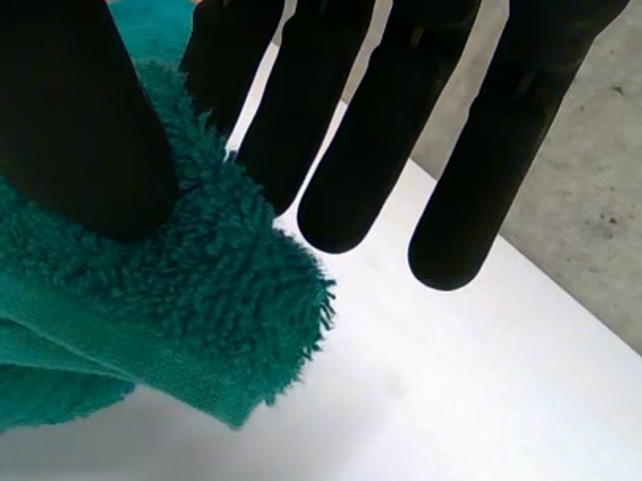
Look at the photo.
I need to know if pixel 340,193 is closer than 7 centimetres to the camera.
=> no
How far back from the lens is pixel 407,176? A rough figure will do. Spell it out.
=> sixty-four centimetres
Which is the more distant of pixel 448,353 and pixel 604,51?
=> pixel 604,51
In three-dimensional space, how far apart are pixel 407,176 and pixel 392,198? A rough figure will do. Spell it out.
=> eight centimetres
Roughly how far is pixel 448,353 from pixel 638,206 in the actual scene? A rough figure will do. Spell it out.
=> thirty centimetres
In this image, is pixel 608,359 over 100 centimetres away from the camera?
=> no
